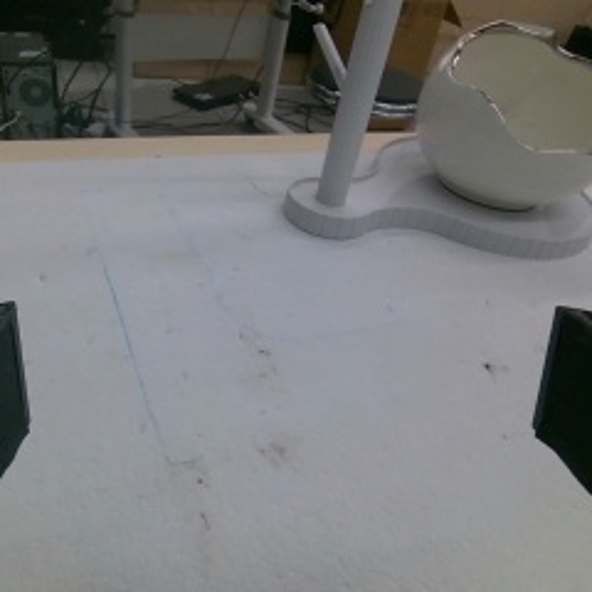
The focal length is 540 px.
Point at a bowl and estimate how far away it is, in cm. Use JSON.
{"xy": [526, 85], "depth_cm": 39.8}
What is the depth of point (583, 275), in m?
0.352
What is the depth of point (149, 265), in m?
0.300
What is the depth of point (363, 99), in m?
0.307
